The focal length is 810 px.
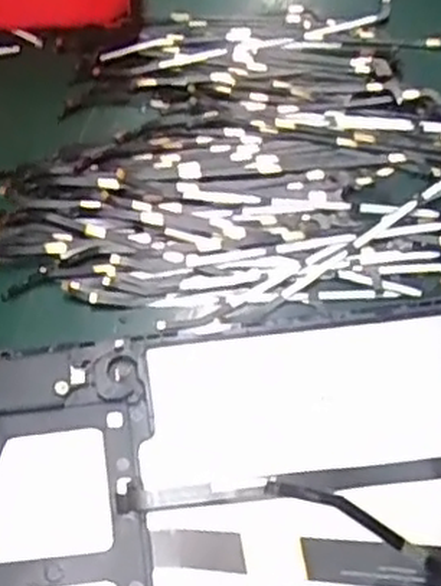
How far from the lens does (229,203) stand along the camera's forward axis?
0.343m

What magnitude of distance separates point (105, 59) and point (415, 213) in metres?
0.160

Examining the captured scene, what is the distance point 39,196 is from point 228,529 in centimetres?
16.8

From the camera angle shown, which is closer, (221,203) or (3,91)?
(221,203)

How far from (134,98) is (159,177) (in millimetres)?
50

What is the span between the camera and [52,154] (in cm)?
35.8

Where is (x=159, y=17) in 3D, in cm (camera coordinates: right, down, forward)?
(-3.1, -13.3, 40.6)

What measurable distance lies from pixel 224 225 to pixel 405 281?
0.247ft

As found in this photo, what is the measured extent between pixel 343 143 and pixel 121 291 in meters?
0.119

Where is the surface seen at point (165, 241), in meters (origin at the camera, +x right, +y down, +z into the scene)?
(-0.023, -0.021, 0.332)

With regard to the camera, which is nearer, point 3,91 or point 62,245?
point 62,245

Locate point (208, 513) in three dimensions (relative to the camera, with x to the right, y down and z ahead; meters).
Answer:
(-0.004, 0.071, 0.256)

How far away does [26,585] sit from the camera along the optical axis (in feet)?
0.785

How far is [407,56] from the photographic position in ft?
1.259

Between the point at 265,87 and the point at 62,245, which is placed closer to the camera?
the point at 62,245

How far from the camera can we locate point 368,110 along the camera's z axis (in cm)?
37.0

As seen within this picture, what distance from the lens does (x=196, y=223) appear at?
33.7cm

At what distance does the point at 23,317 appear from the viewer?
31.4cm

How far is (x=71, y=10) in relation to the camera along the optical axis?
38.7cm

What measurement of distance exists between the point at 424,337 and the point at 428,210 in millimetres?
66

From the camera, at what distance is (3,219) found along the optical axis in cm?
33.8
